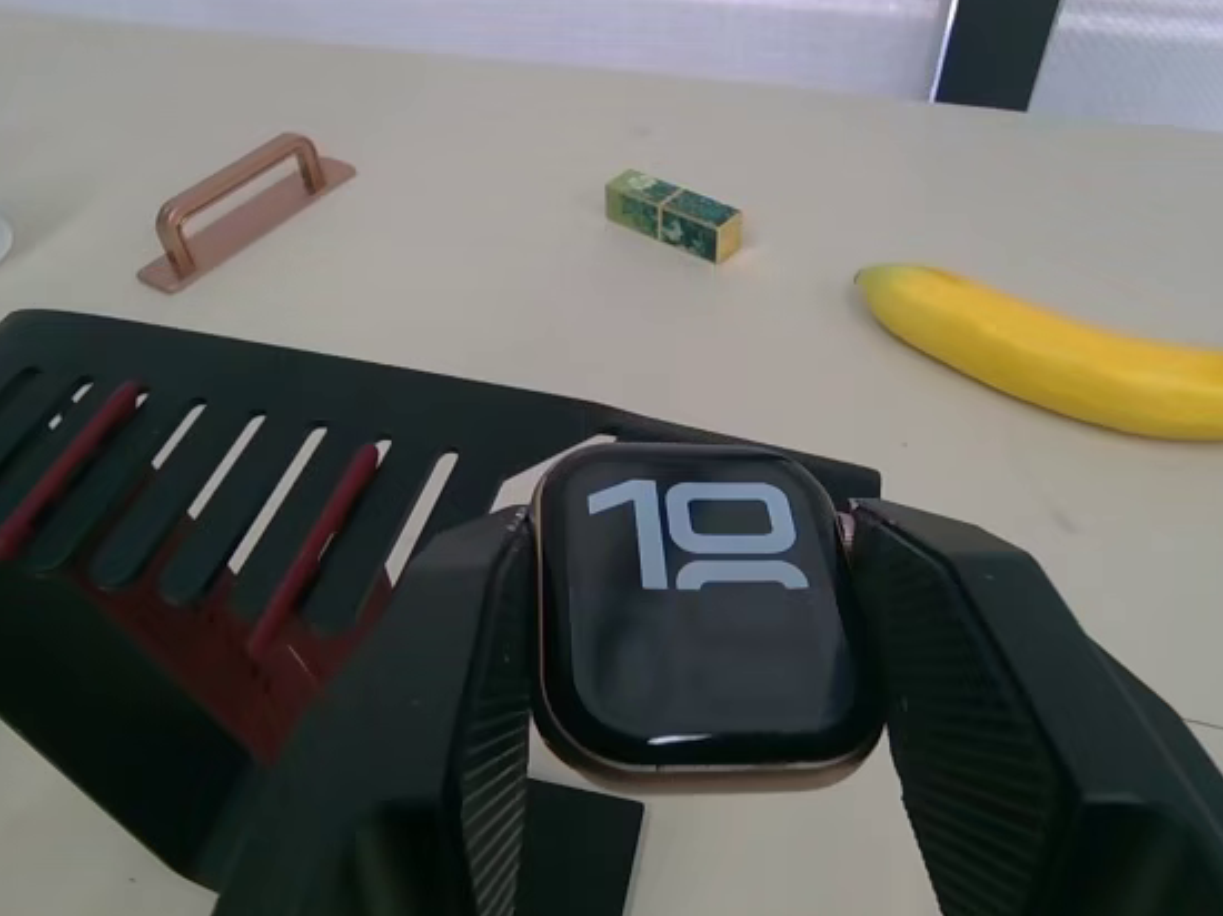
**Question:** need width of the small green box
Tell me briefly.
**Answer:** Just about 2.8 cm.

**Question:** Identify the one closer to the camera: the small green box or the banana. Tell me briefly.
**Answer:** The banana, it seems.

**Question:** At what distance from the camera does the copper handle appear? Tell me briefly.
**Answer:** Roughly 47.1 cm from the viewpoint.

